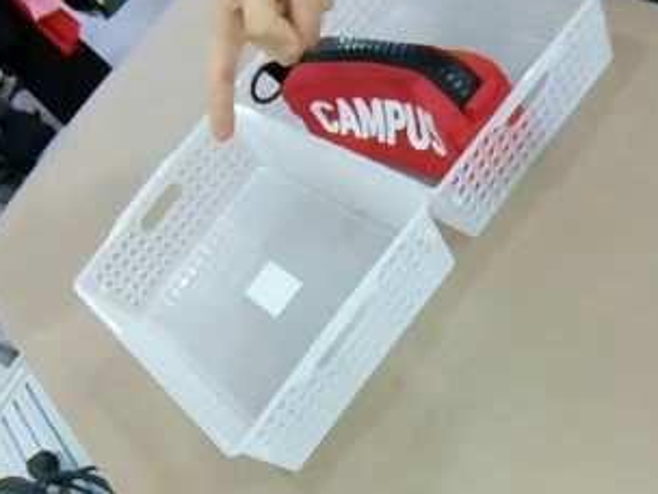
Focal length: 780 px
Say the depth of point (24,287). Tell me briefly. Measured from the camera, point (24,287) is 89.3 cm away.
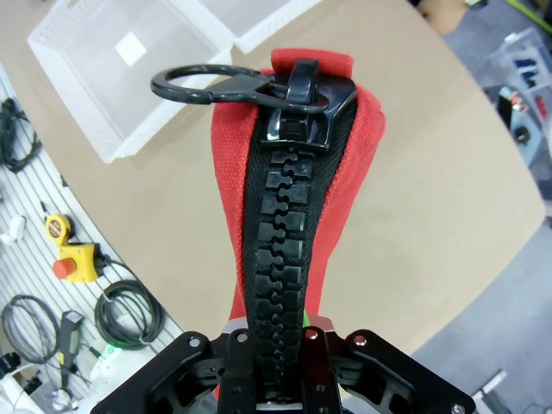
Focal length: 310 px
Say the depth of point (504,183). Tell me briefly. Measured from the camera, point (504,183) is 40.7 cm away.
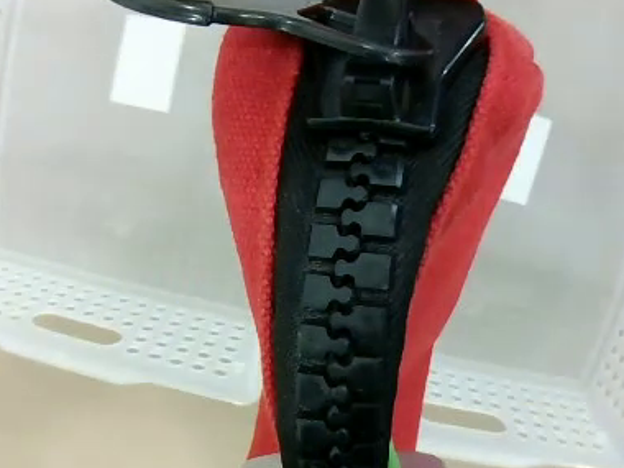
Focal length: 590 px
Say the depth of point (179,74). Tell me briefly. Measured from the camera, point (179,74) is 32.0 cm away.
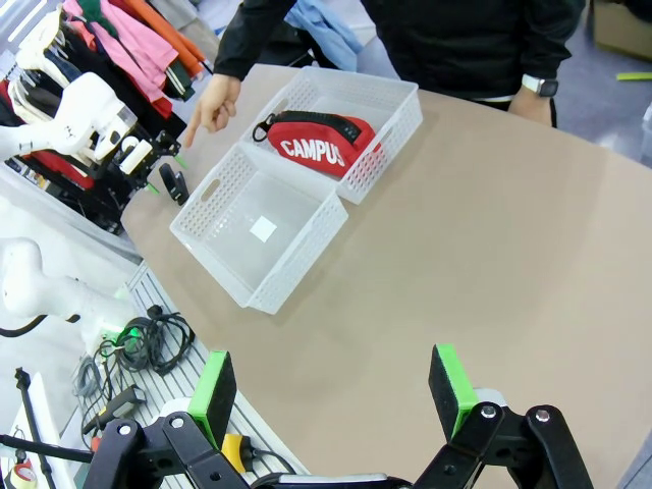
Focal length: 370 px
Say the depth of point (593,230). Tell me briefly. Measured from the camera, point (593,230) is 38.3 cm away.
